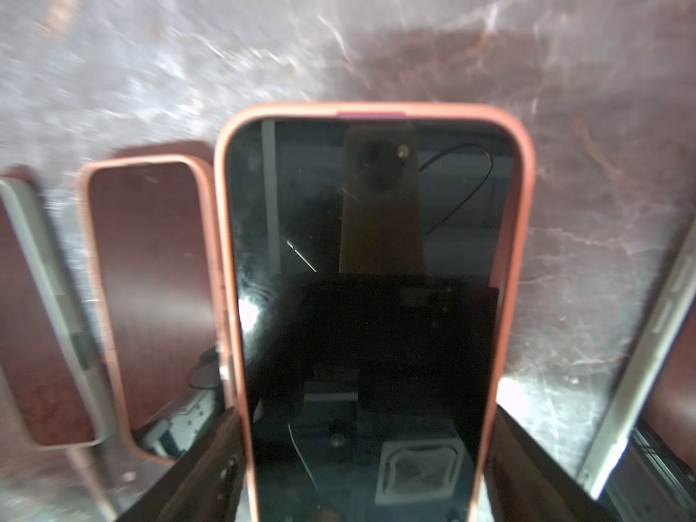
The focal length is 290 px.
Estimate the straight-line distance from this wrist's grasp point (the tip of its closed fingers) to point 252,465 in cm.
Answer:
3.8

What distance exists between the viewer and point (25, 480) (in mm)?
225

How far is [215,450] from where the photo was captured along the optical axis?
76 mm

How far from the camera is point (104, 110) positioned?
15.1cm

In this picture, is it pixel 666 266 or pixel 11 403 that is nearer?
pixel 666 266

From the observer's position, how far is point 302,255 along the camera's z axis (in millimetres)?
89

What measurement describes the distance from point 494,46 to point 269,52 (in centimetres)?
8.8

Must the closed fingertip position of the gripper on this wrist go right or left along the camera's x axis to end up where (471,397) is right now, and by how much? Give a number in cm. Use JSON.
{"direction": "right", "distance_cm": 3.3}

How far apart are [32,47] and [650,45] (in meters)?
0.27

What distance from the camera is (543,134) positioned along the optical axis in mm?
101

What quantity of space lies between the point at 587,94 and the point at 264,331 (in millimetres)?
130

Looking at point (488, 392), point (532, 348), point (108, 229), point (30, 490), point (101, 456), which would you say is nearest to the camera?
point (488, 392)

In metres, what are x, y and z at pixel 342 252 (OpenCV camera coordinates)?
(-0.002, -0.002, 0.088)

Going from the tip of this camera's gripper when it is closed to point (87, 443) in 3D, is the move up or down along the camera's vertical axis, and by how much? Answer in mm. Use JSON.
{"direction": "down", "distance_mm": 55}

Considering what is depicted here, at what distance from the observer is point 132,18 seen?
0.454 feet

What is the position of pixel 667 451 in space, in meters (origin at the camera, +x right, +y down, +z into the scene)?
(0.114, 0.063, 0.100)

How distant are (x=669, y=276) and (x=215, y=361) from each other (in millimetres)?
188

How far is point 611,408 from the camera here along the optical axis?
0.11 metres

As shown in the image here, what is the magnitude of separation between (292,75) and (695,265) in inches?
6.13

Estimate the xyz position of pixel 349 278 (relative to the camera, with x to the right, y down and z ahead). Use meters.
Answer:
(0.000, 0.005, 0.090)

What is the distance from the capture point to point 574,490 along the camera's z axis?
61mm

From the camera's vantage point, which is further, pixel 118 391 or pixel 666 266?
pixel 118 391

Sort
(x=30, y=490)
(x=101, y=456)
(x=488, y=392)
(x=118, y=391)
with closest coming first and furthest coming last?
1. (x=488, y=392)
2. (x=118, y=391)
3. (x=101, y=456)
4. (x=30, y=490)

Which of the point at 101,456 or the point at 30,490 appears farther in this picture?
the point at 30,490

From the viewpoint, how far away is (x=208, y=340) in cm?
14.9

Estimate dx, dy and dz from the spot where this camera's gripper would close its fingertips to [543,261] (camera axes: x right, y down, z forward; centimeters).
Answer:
(6.9, -4.9, 1.1)
